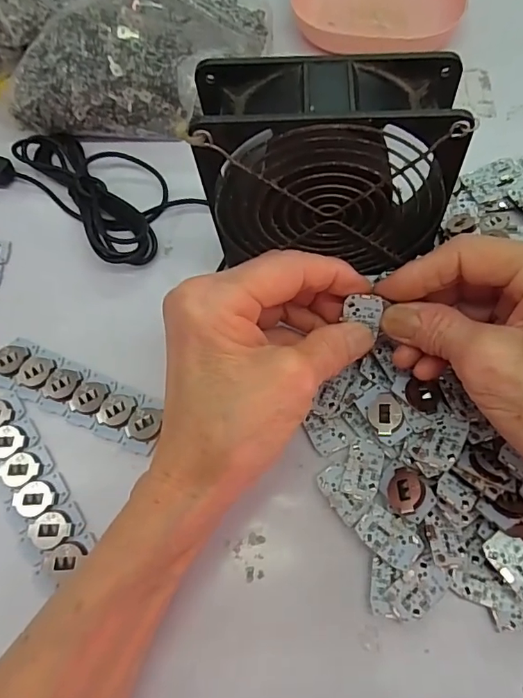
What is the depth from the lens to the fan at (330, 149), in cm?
25.1
